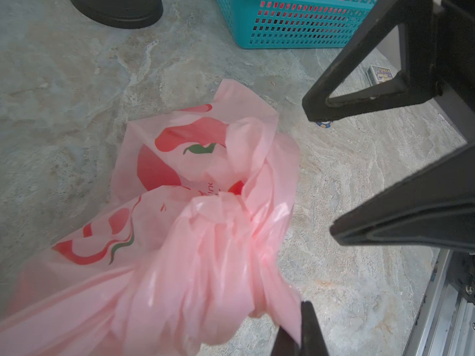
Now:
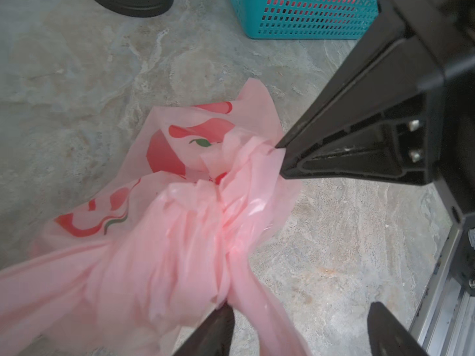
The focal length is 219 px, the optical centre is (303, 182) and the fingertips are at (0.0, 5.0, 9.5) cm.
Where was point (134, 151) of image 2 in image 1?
[121, 168]
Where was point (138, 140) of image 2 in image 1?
[123, 155]
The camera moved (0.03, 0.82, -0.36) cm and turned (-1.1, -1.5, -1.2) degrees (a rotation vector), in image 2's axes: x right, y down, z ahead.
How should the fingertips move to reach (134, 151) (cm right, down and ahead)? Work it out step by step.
In image 1: (121, 168)
Lens distortion: small
Corrected for the turn = (121, 168) rotated by (1.1, 1.5, 1.2) degrees = (131, 160)
Parallax in y = 160 - 151 = 9 px, too small to triangulate
Estimated depth ≈ 23.9 cm
Right of the camera ≈ -18.5 cm
Down from the camera ≈ -3.2 cm
Offset = (right, down, depth) - fingertips = (-18.5, -3.2, 23.9) - (0.0, 5.0, 9.5) = (-18.5, -8.2, 14.4) cm
Between the fingers? no
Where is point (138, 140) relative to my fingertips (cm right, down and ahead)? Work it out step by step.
In image 1: (123, 155)
Lens distortion: small
Corrected for the turn = (123, 155) rotated by (1.1, 1.5, 1.2) degrees = (133, 148)
Parallax in y = 148 - 140 = 8 px, too small to triangulate
Estimated depth ≈ 24.4 cm
Right of the camera ≈ -18.4 cm
Down from the camera ≈ -4.5 cm
Offset = (right, down, depth) - fingertips = (-18.4, -4.5, 24.4) - (0.0, 5.0, 9.5) = (-18.4, -9.5, 14.9) cm
Between the fingers? no
